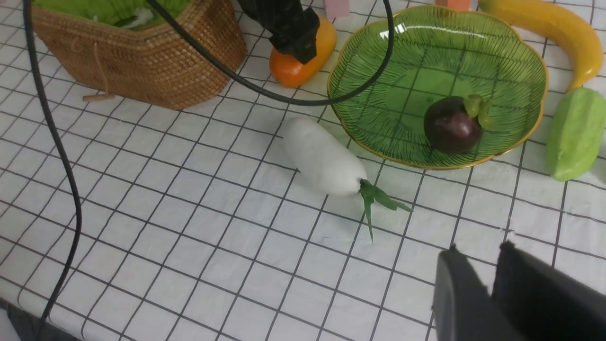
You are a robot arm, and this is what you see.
Out of the fat white radish located at <324, 158> and the spot at pixel <24, 223>, which is closer in?
=> The fat white radish located at <324, 158>.
Please tell me the depth of the spot at pixel <26, 120> as seen from the camera. Roughly is fine.
=> 629 millimeters.
Please tell me the depth of the spot at pixel <445, 92> as seen from the camera. Roughly is fine.
=> 541 millimeters.
Is the spot at pixel <395, 221> less than 900 millimeters away from where the picture was taken?
=> Yes.
Find the depth of the spot at pixel <193, 314>. Roughly is fine.
=> 446 millimeters.
Is the spot at pixel <439, 73> farther from the camera than the spot at pixel <100, 290>?
=> Yes.
Can you estimate how far the fat white radish located at <324, 158> is from the spot at pixel <24, 223>? Roughly is fine.
=> 388 millimeters.
